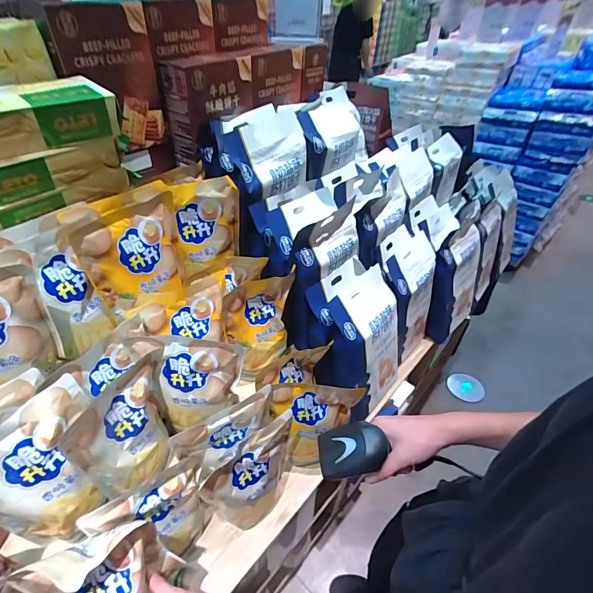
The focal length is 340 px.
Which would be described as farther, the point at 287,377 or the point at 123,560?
the point at 287,377

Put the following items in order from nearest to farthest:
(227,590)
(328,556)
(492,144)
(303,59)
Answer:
1. (227,590)
2. (303,59)
3. (328,556)
4. (492,144)

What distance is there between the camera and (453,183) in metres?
1.28

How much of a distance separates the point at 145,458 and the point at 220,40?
3.259 ft

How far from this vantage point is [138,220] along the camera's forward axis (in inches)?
23.55

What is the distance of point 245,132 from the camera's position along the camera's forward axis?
0.71 metres

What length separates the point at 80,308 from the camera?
55.7cm

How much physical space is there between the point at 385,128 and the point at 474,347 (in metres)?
1.52

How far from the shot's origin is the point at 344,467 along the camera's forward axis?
0.46 meters

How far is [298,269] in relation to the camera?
2.461 feet

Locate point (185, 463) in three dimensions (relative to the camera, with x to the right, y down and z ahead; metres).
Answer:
(-0.193, 0.289, 0.556)

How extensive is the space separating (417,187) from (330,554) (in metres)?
1.29

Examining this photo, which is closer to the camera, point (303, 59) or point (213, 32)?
point (213, 32)

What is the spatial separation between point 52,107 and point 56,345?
1.208 ft

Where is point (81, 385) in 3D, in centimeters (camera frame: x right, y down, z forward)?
(-34.7, 14.4, 51.0)

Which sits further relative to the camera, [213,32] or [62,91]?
[213,32]

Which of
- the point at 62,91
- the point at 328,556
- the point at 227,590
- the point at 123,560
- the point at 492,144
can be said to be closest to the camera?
the point at 123,560

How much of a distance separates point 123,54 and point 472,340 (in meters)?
2.16

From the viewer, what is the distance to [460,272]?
3.522 feet

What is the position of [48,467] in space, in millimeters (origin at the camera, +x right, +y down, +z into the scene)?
(-367, 253, 457)

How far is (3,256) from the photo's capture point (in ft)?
1.54

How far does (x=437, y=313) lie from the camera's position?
109.2cm

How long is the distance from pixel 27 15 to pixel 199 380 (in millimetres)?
728
